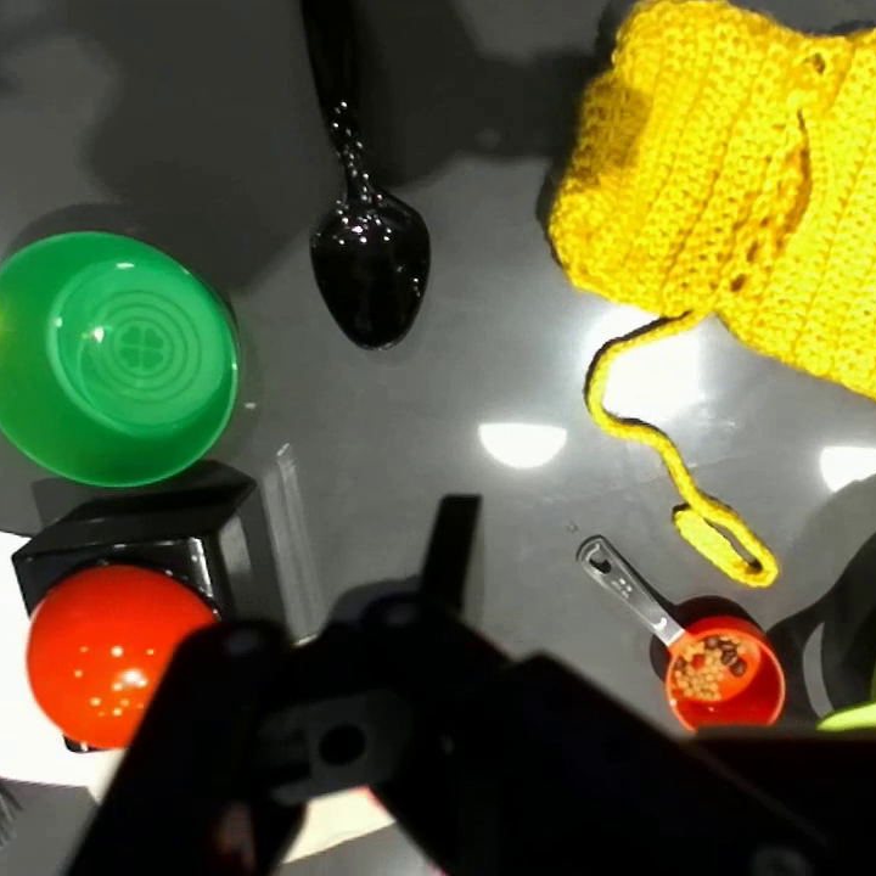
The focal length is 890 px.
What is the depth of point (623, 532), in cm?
49.1
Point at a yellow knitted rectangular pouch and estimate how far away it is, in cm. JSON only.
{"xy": [857, 190], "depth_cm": 42.7}
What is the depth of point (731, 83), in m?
0.40
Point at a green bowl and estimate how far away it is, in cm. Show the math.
Pixel: (105, 348)
Edge pixels: (66, 476), (143, 244)
Size in the image = sqrt((143 - 66)**2 + (476 - 244)**2) = 244 px
Physical size ~ 11.8 cm
Depth = focal length * physical size / size in the image = 890 * 11.8 / 244 = 43.0 cm
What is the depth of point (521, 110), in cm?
43.0
